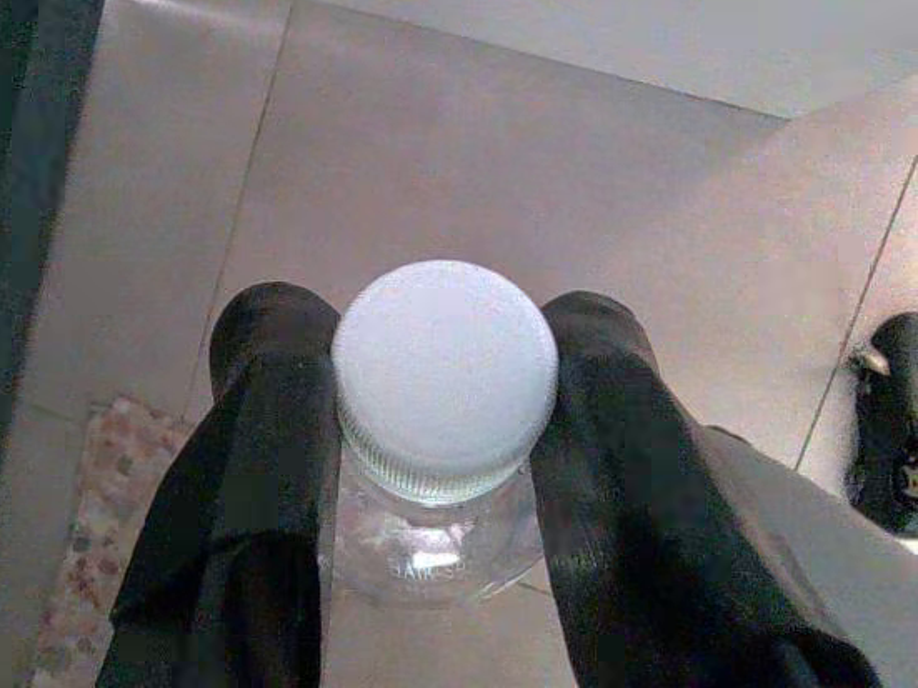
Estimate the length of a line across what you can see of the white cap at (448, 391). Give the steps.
Actual size ~ 3.0 cm
Endpoints: (434, 262), (461, 501)
Size in pixels = sqrt((461 - 434)**2 + (501 - 262)**2) = 241 px
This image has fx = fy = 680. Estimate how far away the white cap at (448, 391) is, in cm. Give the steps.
Depth = focal length * actual size / size in pixels = 680 * 3.0 / 241 = 8.5 cm
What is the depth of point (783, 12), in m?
0.391
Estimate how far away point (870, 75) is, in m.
0.449
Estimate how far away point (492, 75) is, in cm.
63.0
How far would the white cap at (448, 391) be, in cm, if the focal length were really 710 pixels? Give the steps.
Depth = focal length * actual size / size in pixels = 710 * 3.0 / 241 = 8.8 cm
